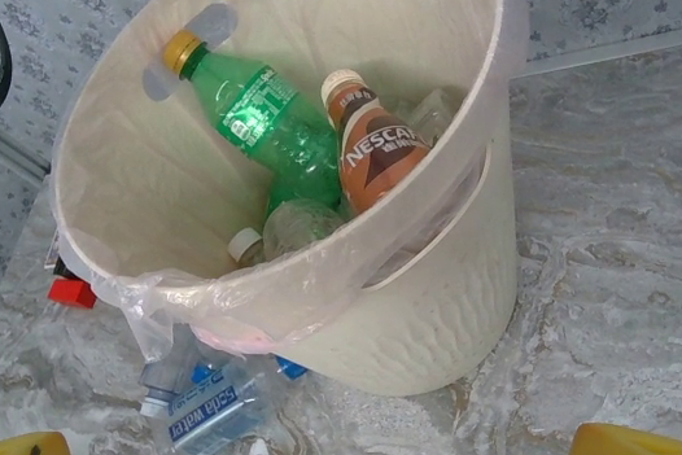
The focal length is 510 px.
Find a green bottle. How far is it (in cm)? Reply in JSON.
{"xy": [252, 105], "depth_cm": 34.6}
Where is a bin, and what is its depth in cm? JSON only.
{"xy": [153, 195], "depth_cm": 36.8}
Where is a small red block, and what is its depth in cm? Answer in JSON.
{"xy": [75, 293], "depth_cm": 66.4}
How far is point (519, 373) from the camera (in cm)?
42.4
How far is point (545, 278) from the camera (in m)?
0.45
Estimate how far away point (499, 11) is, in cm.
20.7
